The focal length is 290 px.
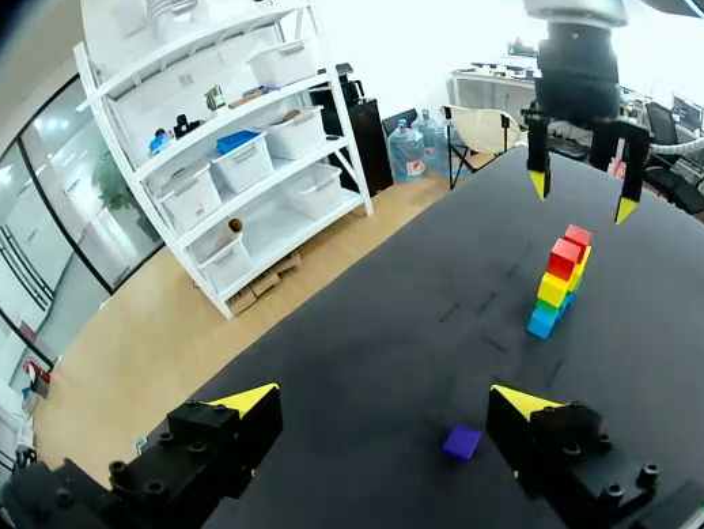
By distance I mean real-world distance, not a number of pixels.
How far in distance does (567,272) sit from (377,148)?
1826 millimetres

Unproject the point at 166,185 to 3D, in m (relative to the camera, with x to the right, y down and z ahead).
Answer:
(-0.956, -0.414, 1.204)

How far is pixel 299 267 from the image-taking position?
5.588ft

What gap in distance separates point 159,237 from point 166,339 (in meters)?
1.632

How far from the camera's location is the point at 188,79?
1202 millimetres

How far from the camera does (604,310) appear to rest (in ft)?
0.928

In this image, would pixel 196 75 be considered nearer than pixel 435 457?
No

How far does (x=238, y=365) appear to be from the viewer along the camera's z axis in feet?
1.282

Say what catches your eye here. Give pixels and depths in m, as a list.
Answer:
- purple cube (464, 444): 0.216 m

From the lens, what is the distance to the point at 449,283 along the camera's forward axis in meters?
0.402

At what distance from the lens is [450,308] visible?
0.370m

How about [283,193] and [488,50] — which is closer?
[283,193]

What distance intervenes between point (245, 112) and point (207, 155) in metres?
0.410

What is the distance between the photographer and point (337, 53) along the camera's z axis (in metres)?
1.722

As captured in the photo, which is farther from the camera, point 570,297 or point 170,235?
point 170,235

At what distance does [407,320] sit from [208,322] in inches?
61.26

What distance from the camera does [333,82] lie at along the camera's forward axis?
1.302 metres

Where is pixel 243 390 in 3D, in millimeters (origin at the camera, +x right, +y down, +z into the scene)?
(-156, 173, 355)
